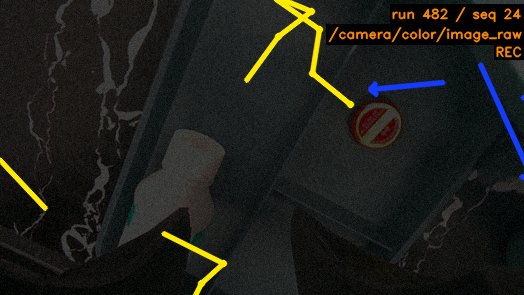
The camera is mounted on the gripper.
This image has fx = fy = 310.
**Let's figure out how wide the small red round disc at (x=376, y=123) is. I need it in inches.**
1.0

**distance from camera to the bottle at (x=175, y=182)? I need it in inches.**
6.4

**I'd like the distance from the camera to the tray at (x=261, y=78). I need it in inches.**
6.8

